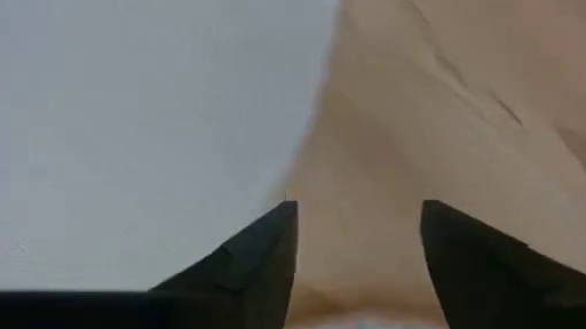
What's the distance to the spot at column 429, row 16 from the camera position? 140 millimetres
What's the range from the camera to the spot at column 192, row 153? 164 millimetres
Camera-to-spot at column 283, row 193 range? 176 millimetres
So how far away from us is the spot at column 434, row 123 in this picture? 160 millimetres
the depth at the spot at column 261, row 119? 158 millimetres
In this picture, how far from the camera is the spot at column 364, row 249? 191 millimetres
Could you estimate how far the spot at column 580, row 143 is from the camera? 164 millimetres
